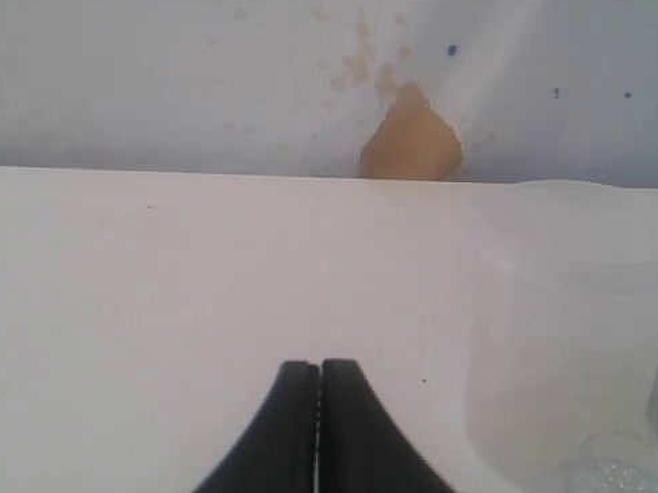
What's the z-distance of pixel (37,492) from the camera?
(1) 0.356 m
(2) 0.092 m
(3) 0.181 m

1

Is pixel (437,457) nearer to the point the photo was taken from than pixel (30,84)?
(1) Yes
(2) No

1

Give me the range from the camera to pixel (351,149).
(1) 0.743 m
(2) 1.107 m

1

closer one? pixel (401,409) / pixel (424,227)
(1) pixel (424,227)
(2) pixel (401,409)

2

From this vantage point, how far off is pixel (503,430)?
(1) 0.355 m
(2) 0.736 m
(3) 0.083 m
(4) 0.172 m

1

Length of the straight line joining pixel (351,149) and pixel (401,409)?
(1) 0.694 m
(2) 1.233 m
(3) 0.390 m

3

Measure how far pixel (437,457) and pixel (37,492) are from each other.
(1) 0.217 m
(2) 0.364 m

1

